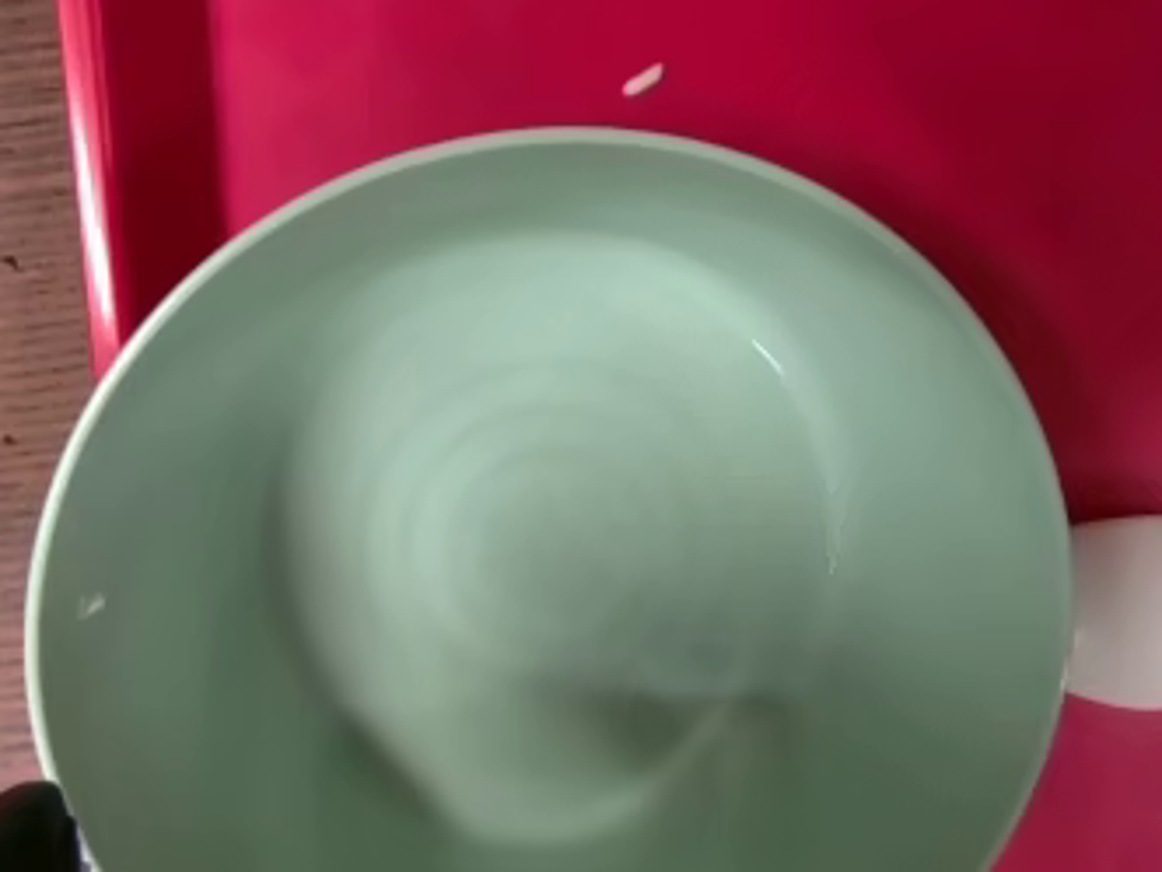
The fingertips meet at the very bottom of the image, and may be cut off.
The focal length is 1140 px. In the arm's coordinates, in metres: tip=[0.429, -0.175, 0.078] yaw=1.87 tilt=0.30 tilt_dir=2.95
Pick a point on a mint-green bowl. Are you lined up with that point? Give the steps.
Mint-green bowl: pixel (551, 593)
Where the gripper would land: (559, 559)
Error right in the image ≈ -0.001 m
Error up in the image ≈ -0.006 m
Image right, in the arm's axes = (cos(yaw), sin(yaw)) = (cos(1.87), sin(1.87)) = (-0.295, 0.956)
Image up, in the arm's axes = (-sin(yaw), cos(yaw)) = (-0.956, -0.295)
Move = error right × image right + error up × image up = -0.001 × (-0.295, 0.956) + (-0.006) × (-0.956, -0.295) = (0.006, 0.001) m
Target = tip + move = (0.429, -0.175) + (0.006, 0.001) = (0.435, -0.174) m
Length of the move = √(0.006² + 0.001²) = 0.006 m
Lined up (within 0.02 m)? 0.006 < 0.02, so yes
